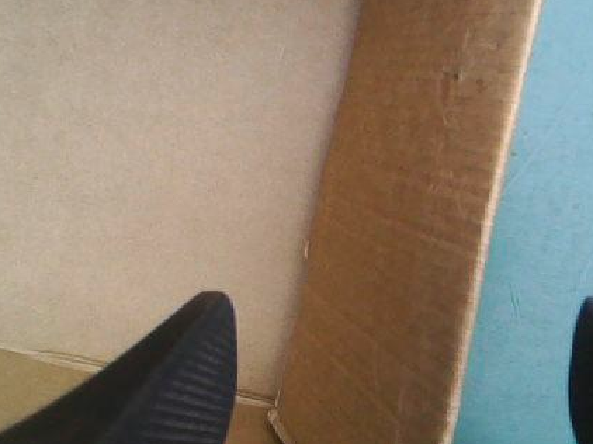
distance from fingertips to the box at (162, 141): 173 millimeters
